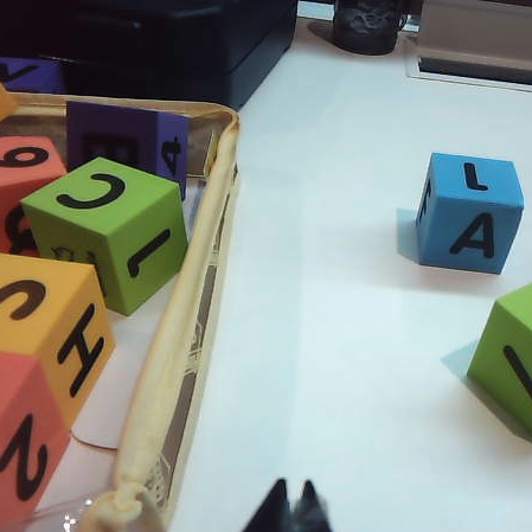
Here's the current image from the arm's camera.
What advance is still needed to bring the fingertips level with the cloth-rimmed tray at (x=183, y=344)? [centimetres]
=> 9.9 cm
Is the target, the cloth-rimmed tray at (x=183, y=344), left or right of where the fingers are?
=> Left
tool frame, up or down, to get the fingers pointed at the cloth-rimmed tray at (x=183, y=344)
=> Down
